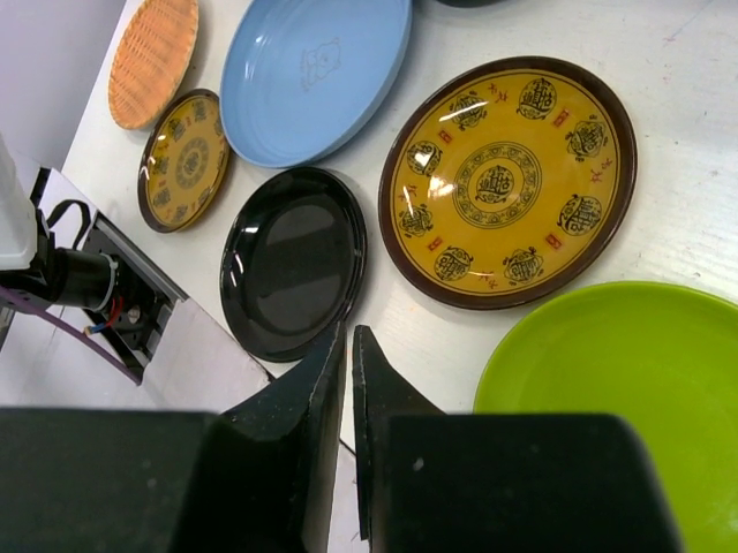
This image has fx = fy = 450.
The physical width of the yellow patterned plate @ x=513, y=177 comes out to 5.9 inches.
